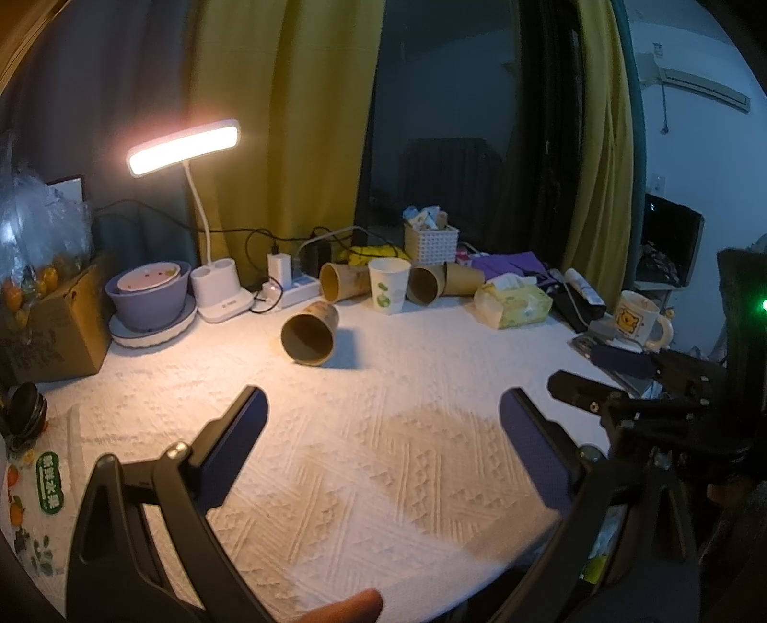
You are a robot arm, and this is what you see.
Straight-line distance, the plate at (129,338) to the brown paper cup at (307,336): 0.286 m.
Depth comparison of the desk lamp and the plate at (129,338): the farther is the desk lamp.
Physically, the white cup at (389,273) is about 0.099 m in length.
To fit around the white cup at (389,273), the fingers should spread 0.059 m.
